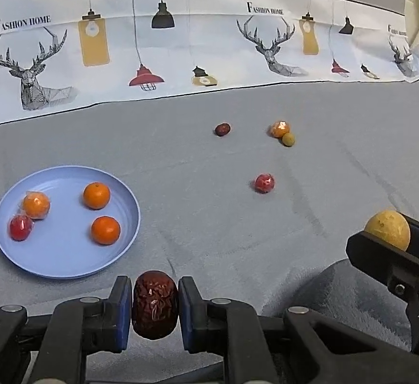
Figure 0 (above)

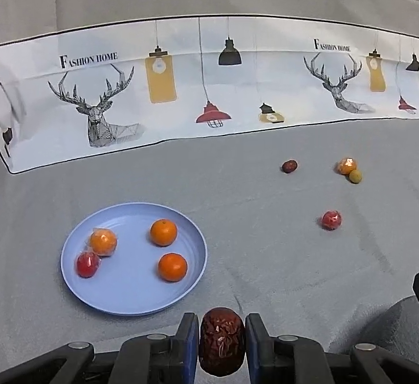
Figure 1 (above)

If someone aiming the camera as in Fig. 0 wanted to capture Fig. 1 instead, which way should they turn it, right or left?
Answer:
Left.
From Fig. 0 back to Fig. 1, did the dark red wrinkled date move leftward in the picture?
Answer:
No.
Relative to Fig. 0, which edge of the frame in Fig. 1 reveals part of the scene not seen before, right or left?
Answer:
Left.
